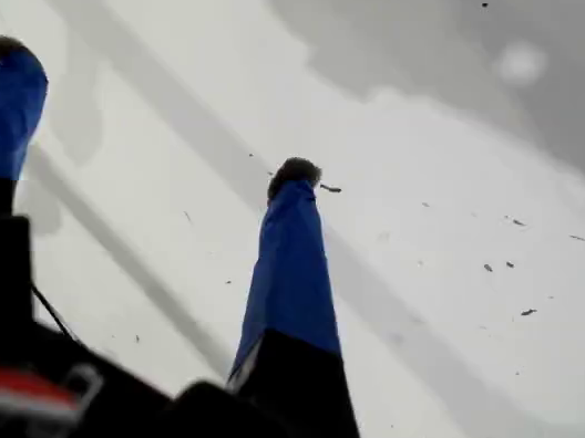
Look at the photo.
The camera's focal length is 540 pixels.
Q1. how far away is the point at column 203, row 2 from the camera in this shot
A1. roughly 23.1cm

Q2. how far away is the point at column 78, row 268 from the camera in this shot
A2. roughly 40.8cm

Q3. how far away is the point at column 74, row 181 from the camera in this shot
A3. roughly 34.9cm

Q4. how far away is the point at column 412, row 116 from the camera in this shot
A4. roughly 21.4cm

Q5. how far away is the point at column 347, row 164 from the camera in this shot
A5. roughly 24.0cm

